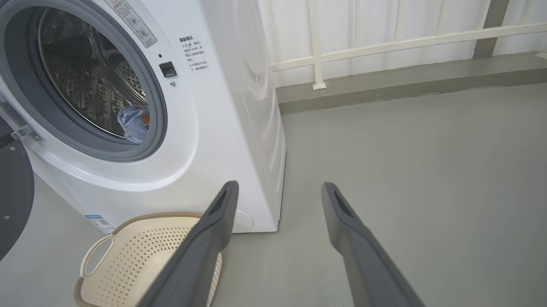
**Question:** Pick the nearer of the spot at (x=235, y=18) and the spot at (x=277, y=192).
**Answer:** the spot at (x=235, y=18)

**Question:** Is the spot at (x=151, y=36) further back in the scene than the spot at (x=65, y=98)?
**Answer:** no

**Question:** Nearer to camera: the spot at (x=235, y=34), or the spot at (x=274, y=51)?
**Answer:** the spot at (x=235, y=34)

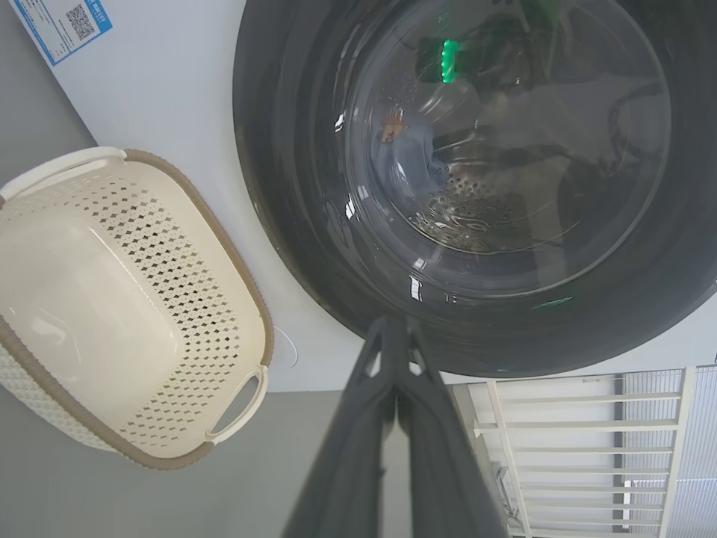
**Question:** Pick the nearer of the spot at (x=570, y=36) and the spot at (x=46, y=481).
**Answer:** the spot at (x=570, y=36)

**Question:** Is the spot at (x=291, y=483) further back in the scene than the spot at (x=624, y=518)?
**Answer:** no

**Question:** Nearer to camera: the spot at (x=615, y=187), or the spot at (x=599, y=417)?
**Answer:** the spot at (x=615, y=187)

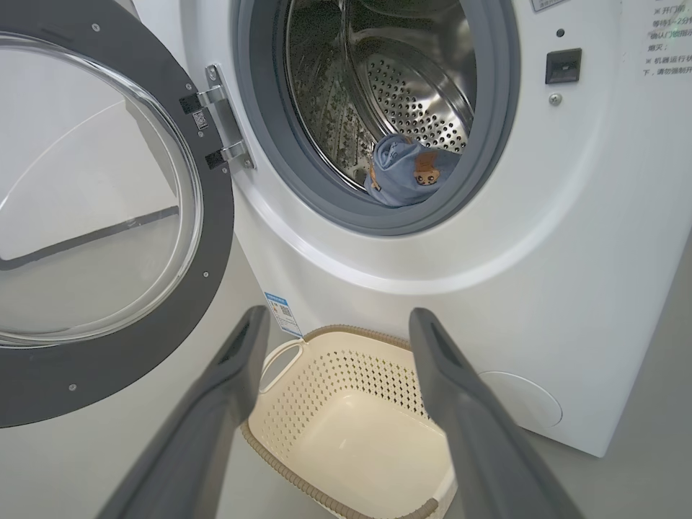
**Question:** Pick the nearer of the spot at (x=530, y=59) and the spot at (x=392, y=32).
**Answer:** the spot at (x=530, y=59)

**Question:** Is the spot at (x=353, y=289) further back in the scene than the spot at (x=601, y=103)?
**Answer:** yes

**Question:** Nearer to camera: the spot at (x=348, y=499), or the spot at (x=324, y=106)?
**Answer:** the spot at (x=348, y=499)

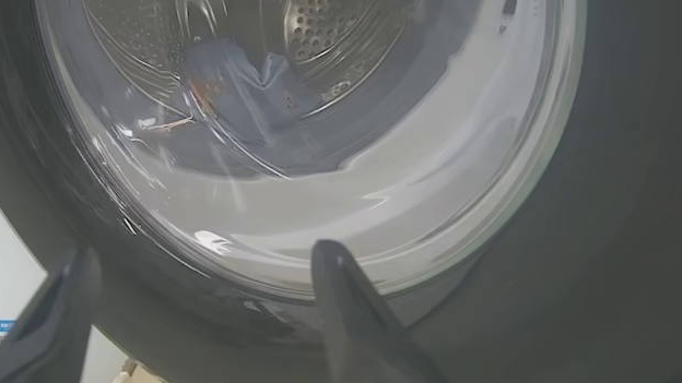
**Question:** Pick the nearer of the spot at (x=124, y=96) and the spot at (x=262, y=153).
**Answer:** the spot at (x=124, y=96)

